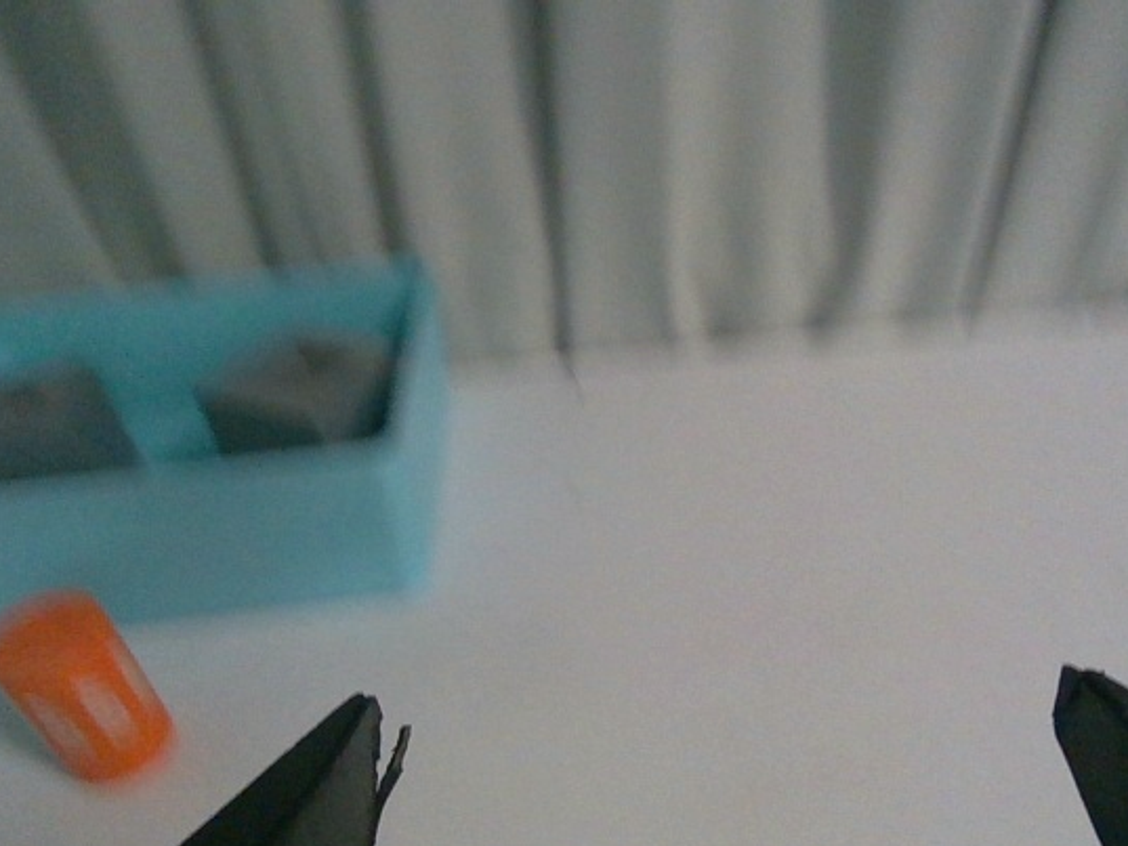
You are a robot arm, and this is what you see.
[request] distance camera the cylinder
I need it in centimeters.
[reply] Approximately 33.8 cm.
[request] Please tell me how long the cylinder is. I need it in centimeters.
[reply] Approximately 9.1 cm.
